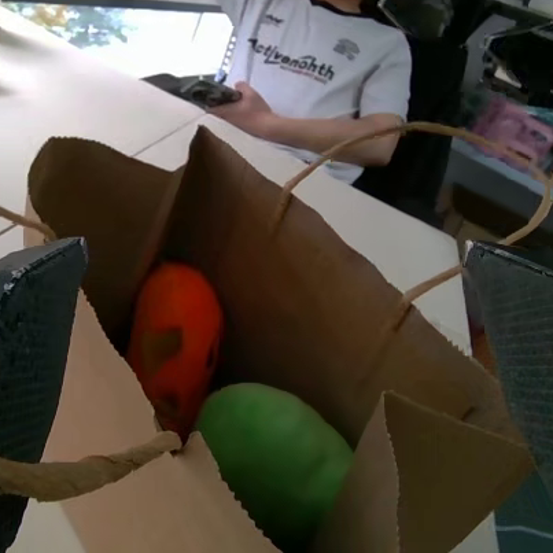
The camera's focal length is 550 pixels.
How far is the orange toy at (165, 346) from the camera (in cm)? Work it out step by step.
Actual size ≈ 4.2 cm
Opposite edges: (130, 338), (217, 359)
Size in the image = sqrt((217 - 130)^2 + (359 - 338)^2) = 89 px
Depth = focal length * actual size / size in the image = 550 * 4.2 / 89 = 26.0 cm
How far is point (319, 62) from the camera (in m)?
1.04
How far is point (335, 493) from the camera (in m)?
0.20
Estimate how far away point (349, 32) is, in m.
1.02
